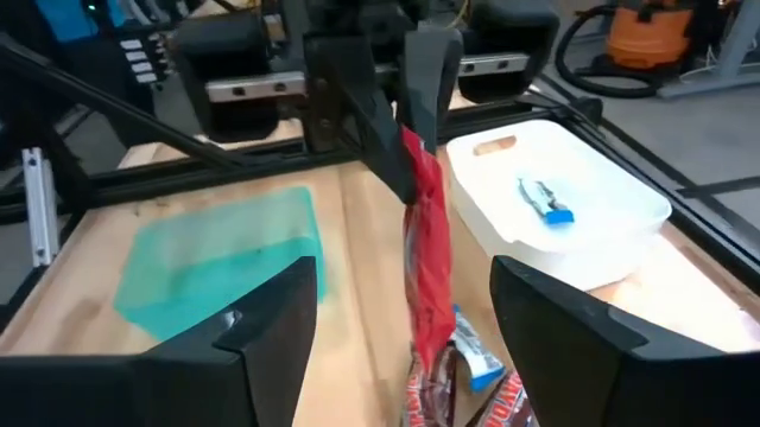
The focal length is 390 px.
To push the white bin seen at <589, 253> off the farther of the photo's left and right edges, which side of it do I poke, right or left?
A. right
B. left
A. right
Mirror this picture across its horizontal midline: is the white bin seen at <589, 253> now left or right of centre?
A. left
B. right
B. right
If the photo were a map with north at the top, would the dark brown candy wrapper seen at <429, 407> be north of the red packet seen at <425, 221>?
A. yes
B. no
B. no
Would the dark brown candy wrapper take up more of the picture if it were relocated to the red packet seen at <425, 221>'s position?
A. no
B. yes
B. yes
If the dark brown candy wrapper were moved to exactly where the red packet seen at <425, 221> is, would it look bigger in the photo?
A. yes
B. no
A. yes
